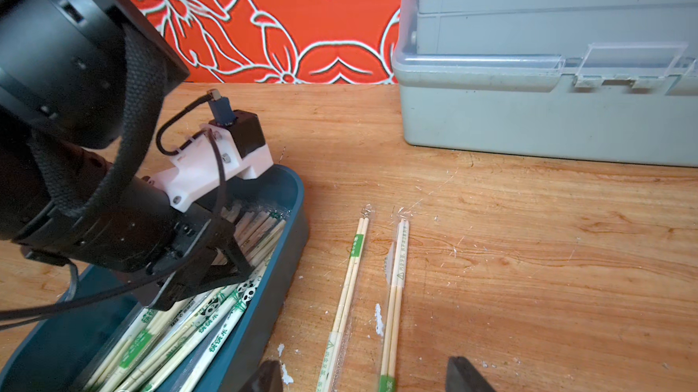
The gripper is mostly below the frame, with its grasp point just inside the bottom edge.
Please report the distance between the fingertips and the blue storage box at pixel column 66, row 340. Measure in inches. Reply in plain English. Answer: Looks like 11 in.
